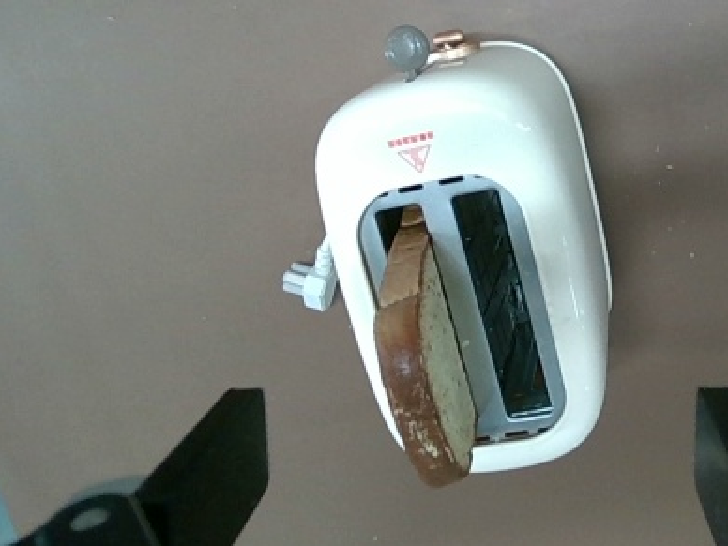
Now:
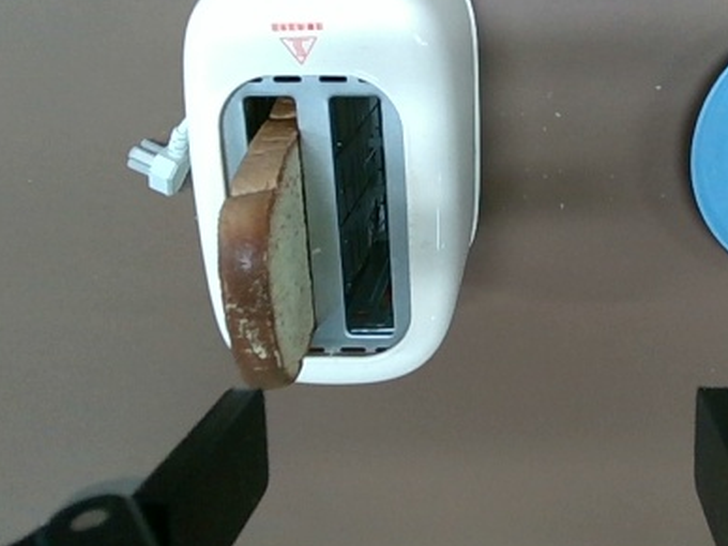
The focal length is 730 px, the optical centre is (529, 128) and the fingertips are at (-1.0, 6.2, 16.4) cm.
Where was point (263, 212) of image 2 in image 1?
[412, 318]
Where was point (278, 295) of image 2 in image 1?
[439, 393]
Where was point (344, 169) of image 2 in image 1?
[476, 261]
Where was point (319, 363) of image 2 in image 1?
[488, 451]
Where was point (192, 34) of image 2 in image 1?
[320, 164]
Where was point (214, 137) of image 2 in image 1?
[356, 254]
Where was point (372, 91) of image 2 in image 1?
[488, 184]
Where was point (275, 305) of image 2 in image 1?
[437, 404]
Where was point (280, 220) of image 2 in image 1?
[428, 321]
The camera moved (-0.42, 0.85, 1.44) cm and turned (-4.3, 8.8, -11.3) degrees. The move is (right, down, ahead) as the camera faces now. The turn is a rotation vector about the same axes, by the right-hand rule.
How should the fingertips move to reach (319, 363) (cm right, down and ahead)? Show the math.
Match in image 1: (488, 451)
Lens distortion: small
With the camera's turn undone = (488, 451) rotated by (4.3, -8.8, 11.3) degrees = (320, 370)
Disparity in y = 370 − 363 = 7 px, too small to triangulate
Depth ≈ 38.3 cm
Right of the camera = (x − centre x) × depth ÷ focal length = (319 − 529) × 38.3 ÷ 730 = -11.0 cm
Down from the camera = (y − centre y) × depth ÷ focal length = (363 − 128) × 38.3 ÷ 730 = 12.3 cm
From the fingertips = (right, down, depth) − fingertips = (-11.0, 12.3, 38.3) − (-1.0, 6.2, 16.4) = (-10.0, 6.1, 21.9) cm
Is that point where the fingertips would close? no
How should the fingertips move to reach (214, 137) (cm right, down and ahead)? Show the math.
Match in image 1: (356, 254)
Lens distortion: small
With the camera's turn undone = (356, 254) rotated by (4.3, -8.8, 11.3) degrees = (218, 154)
Disparity in y = 154 − 137 = 17 px
Pixels from centre = 154 − 128 = 26 px
Depth = (focal length × move down − pixels from centre × move ahead) ÷ disparity = (730 × 0.85 − 26 × 1.44) ÷ 17 = (620.5 − 37.44) ÷ 17 = 583.06 ÷ 17 = 34.3 cm
Right of the camera = (x − centre x) × depth ÷ focal length = (214 − 529) × 34.3 ÷ 730 = -14.8 cm
Down from the camera = (y − centre y) × depth ÷ focal length = (137 − 128) × 34.3 ÷ 730 = 0.4 cm
From the fingertips = (right, down, depth) − fingertips = (-14.8, 0.4, 34.3) − (-1.0, 6.2, 16.4) = (-13.8, -5.8, 17.9) cm
Is that point where the fingertips would close? no
